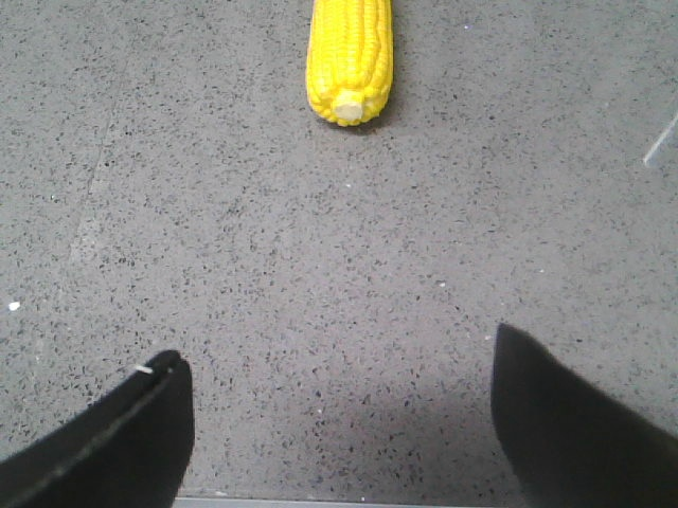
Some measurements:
Going by the picture from the wrist, should the gripper shift up or shift down to point at the corn at (350, 58)? Answer in a sentence. Go up to aim at the corn at (350, 58).
Would moving the gripper 30 cm in its pointing direction leave it still before the corn at (350, 58)? Answer yes or no. no
